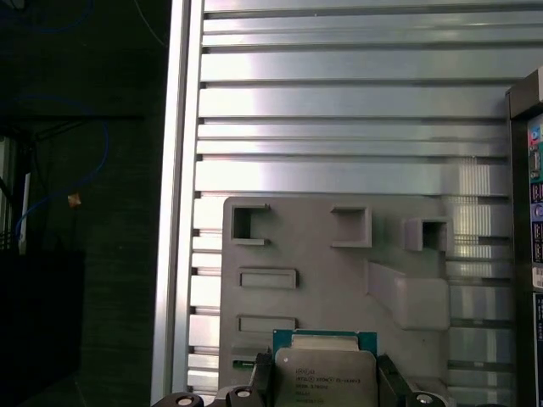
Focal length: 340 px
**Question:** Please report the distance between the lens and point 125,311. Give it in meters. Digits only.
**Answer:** 1.156

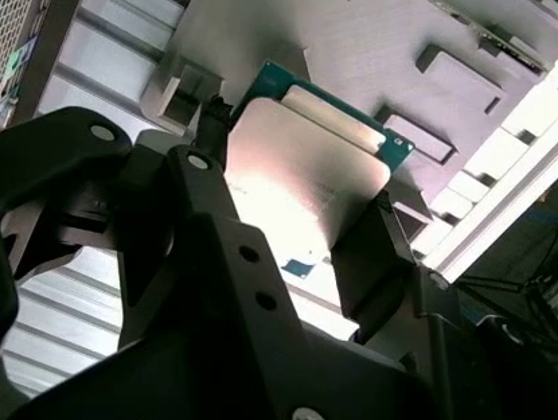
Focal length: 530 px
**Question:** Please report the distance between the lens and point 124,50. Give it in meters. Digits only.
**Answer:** 0.332

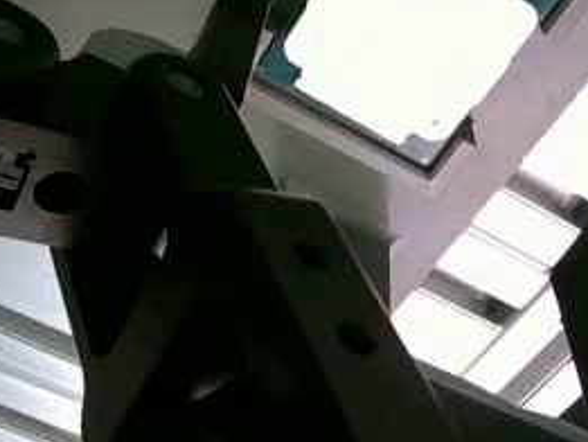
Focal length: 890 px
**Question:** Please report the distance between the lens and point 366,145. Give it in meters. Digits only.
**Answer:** 0.203

